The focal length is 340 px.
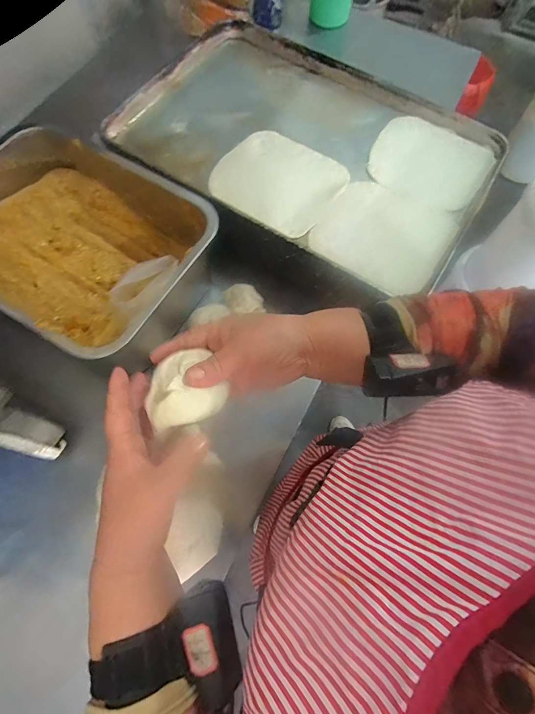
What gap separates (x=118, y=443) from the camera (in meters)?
0.271

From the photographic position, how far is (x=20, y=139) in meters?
0.500

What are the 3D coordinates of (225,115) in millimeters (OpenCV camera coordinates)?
(-84, -476, 682)

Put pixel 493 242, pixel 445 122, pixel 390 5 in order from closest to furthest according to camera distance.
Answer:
pixel 445 122
pixel 493 242
pixel 390 5

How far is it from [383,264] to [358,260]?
3.9 cm

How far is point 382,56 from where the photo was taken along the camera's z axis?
0.915 meters

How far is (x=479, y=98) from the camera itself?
5.195 feet

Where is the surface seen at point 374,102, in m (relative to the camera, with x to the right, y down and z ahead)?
(0.201, -0.476, 0.646)

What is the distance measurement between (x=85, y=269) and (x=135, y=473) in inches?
15.52

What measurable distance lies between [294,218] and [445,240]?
0.245 metres

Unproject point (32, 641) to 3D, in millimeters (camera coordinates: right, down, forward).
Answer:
(-341, 413, 501)

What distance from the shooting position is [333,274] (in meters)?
0.507

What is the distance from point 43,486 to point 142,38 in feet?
3.505

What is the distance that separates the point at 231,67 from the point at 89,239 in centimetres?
49.0

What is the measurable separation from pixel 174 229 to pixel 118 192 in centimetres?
10.9

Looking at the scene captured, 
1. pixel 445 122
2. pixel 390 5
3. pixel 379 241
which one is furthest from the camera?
pixel 390 5

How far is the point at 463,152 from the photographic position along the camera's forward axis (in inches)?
23.90

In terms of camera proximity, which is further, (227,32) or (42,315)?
(227,32)

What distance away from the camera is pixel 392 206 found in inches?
22.24

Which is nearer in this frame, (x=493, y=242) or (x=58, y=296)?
(x=58, y=296)

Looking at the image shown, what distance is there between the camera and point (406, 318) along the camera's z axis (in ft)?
0.966

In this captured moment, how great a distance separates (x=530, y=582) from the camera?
0.149 m

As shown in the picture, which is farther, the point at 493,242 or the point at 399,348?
the point at 493,242
